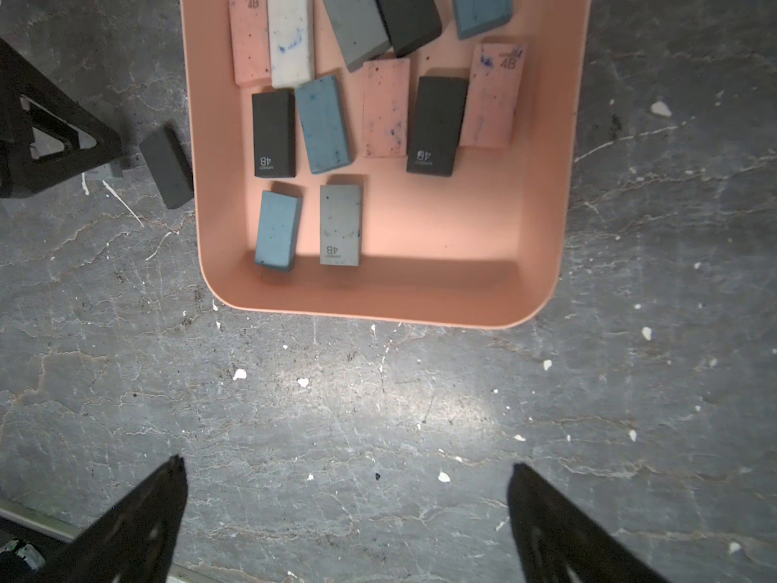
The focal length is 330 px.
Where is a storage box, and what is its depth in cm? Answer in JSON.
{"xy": [456, 242], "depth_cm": 19.4}
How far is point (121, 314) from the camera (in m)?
0.27
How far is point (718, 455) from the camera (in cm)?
18.2
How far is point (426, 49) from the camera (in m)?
0.18
